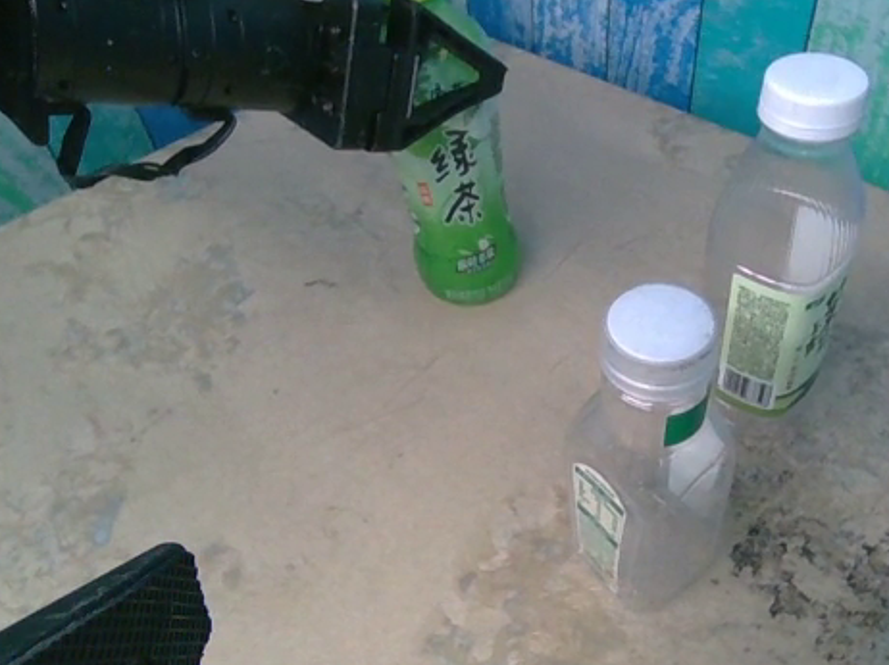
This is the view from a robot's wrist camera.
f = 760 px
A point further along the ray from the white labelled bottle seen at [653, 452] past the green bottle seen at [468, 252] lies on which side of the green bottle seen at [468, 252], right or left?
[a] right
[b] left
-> [b] left
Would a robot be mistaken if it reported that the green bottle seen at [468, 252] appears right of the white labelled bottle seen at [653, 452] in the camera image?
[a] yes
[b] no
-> [a] yes
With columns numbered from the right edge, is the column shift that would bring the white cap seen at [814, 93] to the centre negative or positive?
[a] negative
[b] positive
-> [b] positive
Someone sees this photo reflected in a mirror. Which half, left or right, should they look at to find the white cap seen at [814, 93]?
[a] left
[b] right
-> [a] left
